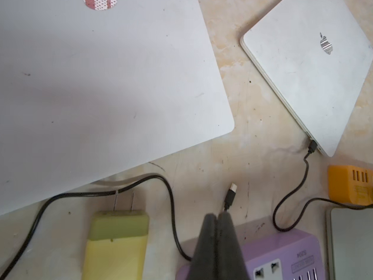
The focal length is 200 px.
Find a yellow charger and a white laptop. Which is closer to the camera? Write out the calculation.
Yellow charger: pixel (116, 245), depth ≈ 14.3 cm
White laptop: pixel (310, 57), depth ≈ 32.1 cm
Compare the depths: 14.3 < 32.1
Closer: yellow charger
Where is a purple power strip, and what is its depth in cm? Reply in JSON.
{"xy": [282, 258], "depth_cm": 19.9}
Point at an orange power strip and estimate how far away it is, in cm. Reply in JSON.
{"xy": [350, 184], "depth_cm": 27.6}
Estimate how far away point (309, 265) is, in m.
0.21
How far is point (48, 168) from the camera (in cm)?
14.4
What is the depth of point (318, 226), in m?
0.27
